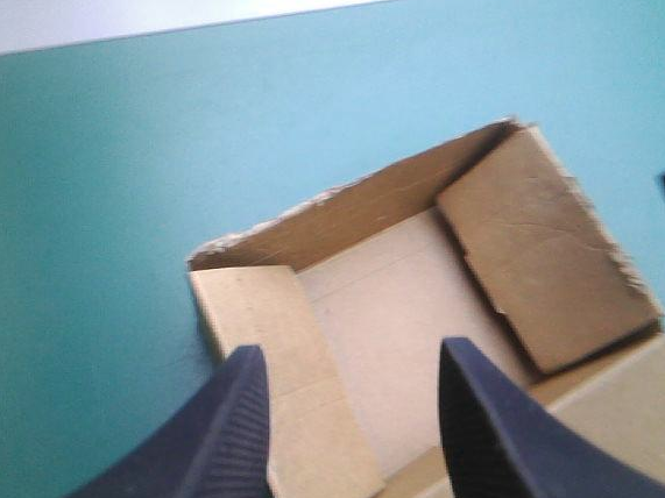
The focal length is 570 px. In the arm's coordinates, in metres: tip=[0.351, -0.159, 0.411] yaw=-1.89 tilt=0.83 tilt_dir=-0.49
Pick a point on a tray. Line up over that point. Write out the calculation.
Tray: pixel (381, 319)
Where the gripper would land: (278, 467)
Gap right in the image ≈ 0.089 m
Gap up in the image ≈ 0.122 m
Image right, in the arm's axes = (cos(yaw), sin(yaw)) = (cos(-1.89), sin(-1.89)) = (-0.314, -0.949)
Image up, in the arm's axes = (-sin(yaw), cos(yaw)) = (0.949, -0.314)
Move = gap right * image right + gap up * image up = 0.089 * (-0.314, -0.949) + 0.122 * (0.949, -0.314) = (0.088, -0.123) m
Goal = tip + move = (0.351, -0.159) + (0.088, -0.123) = (0.439, -0.282) m
Length of the move = sqrt(0.088^2 + (-0.123)^2) = 0.151 m
Lined up already (within 0.02 m)? 0.151 >= 0.02, so no
